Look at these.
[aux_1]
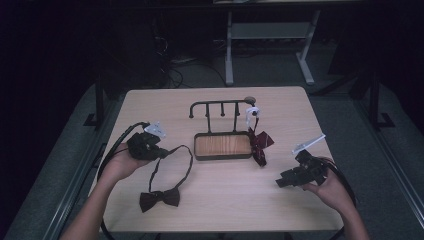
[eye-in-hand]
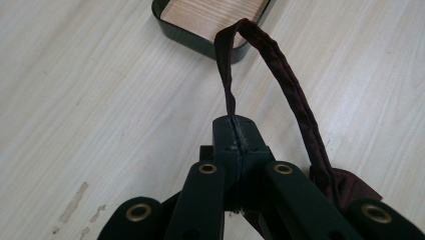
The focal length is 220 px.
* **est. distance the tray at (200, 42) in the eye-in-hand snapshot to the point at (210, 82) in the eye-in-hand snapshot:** 3.8 cm.
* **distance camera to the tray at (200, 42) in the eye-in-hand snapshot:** 20.1 cm.
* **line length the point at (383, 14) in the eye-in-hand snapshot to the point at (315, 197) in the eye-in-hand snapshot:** 25.8 cm.
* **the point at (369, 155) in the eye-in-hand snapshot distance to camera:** 19.5 cm.
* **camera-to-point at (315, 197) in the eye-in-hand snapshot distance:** 5.9 cm.
